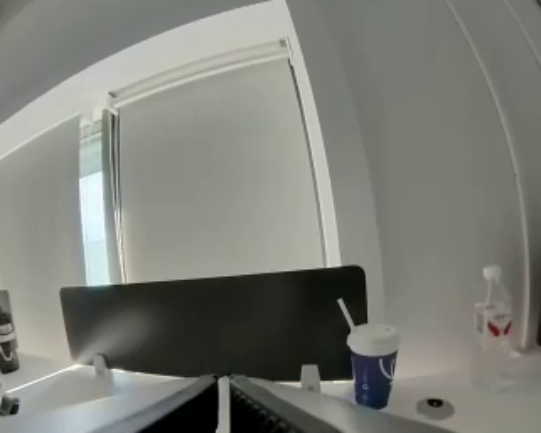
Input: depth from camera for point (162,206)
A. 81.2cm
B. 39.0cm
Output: A
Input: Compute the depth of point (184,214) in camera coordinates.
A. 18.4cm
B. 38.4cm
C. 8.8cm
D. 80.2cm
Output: D
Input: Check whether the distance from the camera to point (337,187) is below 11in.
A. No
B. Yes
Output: A
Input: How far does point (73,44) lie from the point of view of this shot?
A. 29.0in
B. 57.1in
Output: A
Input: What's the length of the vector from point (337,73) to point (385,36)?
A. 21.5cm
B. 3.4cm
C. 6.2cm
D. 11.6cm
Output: A
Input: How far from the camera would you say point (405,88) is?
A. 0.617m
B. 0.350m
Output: A
